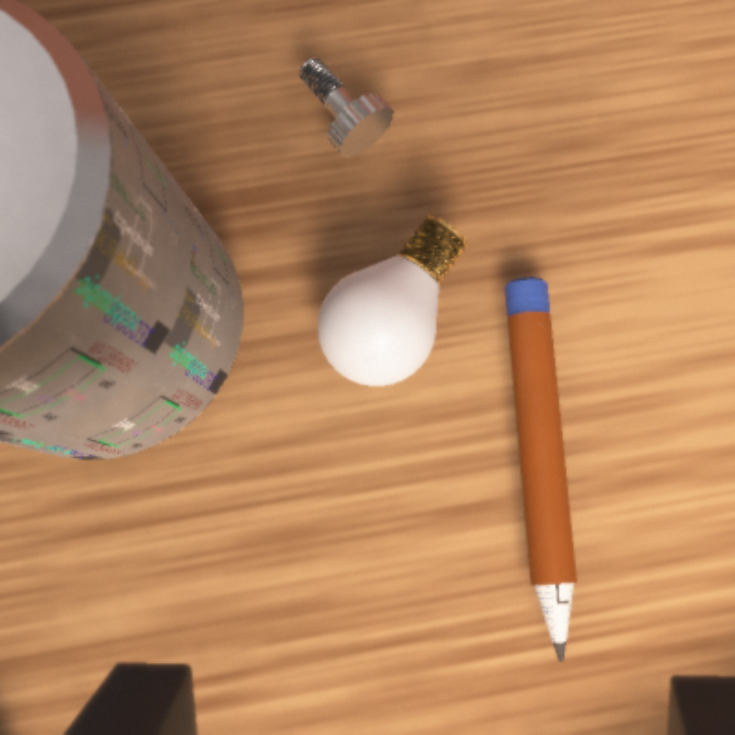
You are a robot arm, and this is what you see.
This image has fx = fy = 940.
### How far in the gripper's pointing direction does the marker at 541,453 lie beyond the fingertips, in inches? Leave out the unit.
5

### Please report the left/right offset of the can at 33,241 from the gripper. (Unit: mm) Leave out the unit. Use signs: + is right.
-65

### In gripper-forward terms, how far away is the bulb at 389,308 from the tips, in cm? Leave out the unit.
12

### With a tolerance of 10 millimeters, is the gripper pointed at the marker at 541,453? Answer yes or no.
no

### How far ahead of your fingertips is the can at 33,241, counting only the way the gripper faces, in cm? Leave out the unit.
4

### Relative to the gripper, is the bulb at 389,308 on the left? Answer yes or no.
yes

